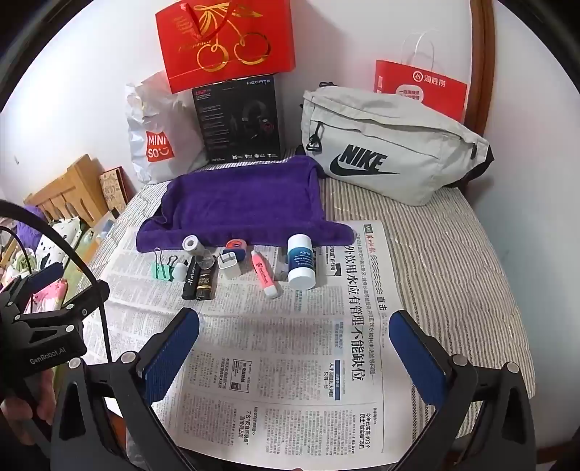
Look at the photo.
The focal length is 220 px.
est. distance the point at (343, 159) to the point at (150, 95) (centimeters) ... 46.1
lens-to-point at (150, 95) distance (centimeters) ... 33.6
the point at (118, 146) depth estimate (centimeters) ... 61.5
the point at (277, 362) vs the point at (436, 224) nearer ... point at (277, 362)
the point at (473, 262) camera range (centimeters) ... 30.5
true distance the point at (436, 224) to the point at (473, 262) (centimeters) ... 10.8
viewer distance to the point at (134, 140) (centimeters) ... 44.3
